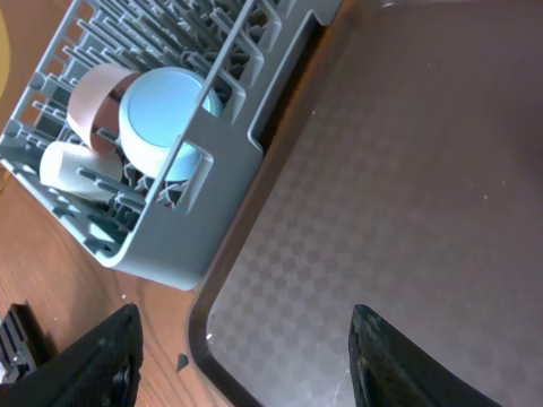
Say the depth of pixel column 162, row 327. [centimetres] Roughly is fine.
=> 39
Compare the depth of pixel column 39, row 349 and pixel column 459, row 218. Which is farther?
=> pixel column 39, row 349
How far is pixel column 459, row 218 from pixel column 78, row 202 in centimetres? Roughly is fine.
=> 44
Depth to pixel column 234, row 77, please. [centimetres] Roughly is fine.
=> 36
